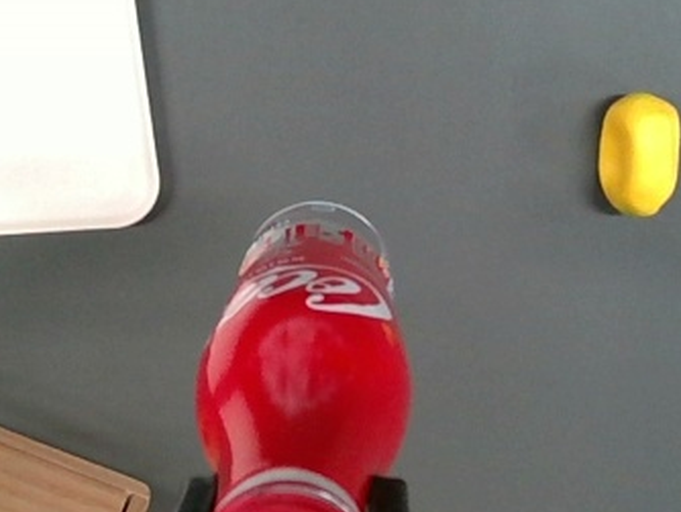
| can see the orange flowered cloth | no |
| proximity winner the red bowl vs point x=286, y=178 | no red bowl in this image |
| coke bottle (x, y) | x=300, y=376 |
